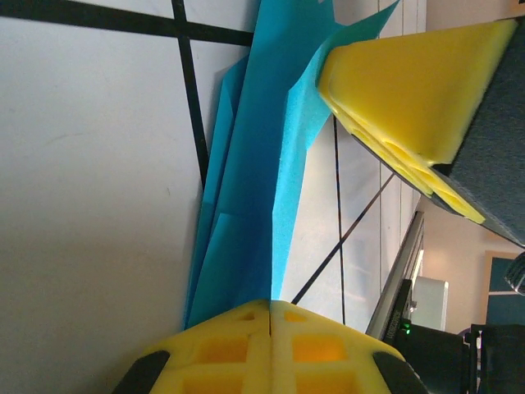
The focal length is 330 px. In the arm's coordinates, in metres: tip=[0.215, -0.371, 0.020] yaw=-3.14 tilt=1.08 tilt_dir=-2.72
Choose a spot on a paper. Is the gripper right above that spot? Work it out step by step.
Paper: at (281, 116)
Where the gripper would land: (233, 308)
Error right in the picture ~ 0.008 m
Error up in the picture ~ 0.057 m
Picture right, in the arm's axes = (cos(yaw), sin(yaw)) = (cos(-3.14), sin(-3.14)) = (-1.000, -0.002)
Picture up, in the arm's axes = (-sin(yaw), cos(yaw)) = (0.002, -1.000)
Move = error right * picture right + error up * picture up = 0.008 * (-1.000, -0.002) + 0.057 * (0.002, -1.000) = (-0.008, -0.057) m
New position = tip + move = (0.215, -0.371) + (-0.008, -0.057) = (0.207, -0.428) m
Distance to move = sqrt((-0.008)**2 + (-0.057)**2) = 0.058 m
Lined up (within 0.02 m)? 0.058 >= 0.02, so no
